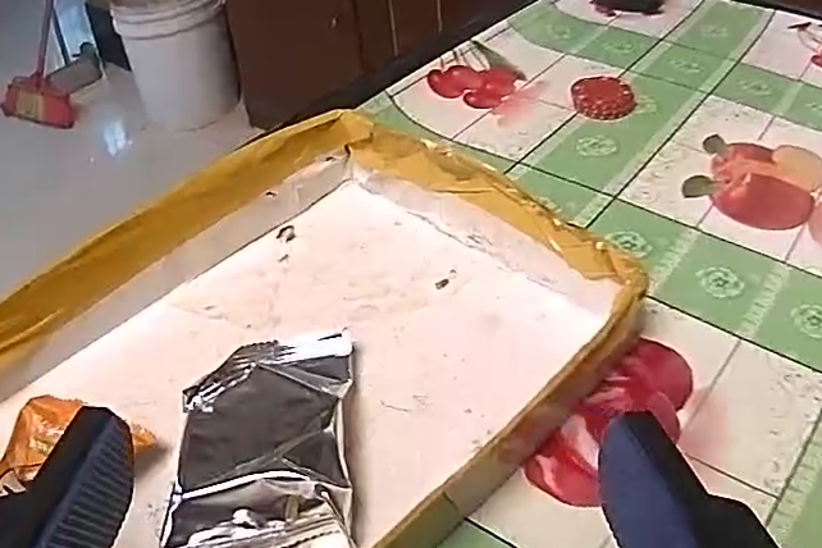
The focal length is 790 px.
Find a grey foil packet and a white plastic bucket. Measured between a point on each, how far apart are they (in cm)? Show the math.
Grey foil packet: pixel (265, 478), depth ~ 25.5 cm
White plastic bucket: pixel (165, 14), depth ~ 186.1 cm
Offset in the image plane ~ 73.2 cm
Depth offset = 186.1 - 25.5 = 160.6 cm
Total distance = sqrt(offset in the image plane**2 + depth offset**2) = sqrt(73.2**2 + 160.6**2) = 176.5 cm
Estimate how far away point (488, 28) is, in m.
0.565
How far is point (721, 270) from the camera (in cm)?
34.2
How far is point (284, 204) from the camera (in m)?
0.396
